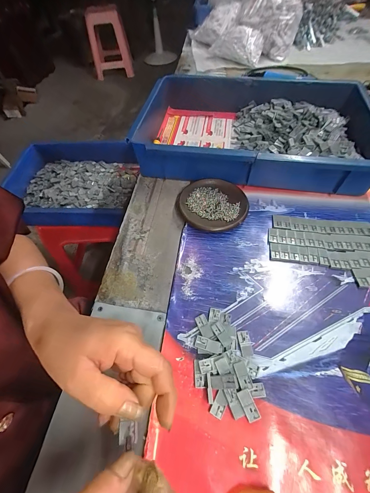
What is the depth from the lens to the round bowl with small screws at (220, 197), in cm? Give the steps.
Opposite edges: (177, 205), (249, 205)
Actual span parallel to the image plane ≈ 11.9 cm
Span in the image = 249 - 177 = 72 px
Focal length ≈ 230 px
Distance from the camera = focal length * actual span / span in the image = 230 * 11.9 / 72 = 38.0 cm
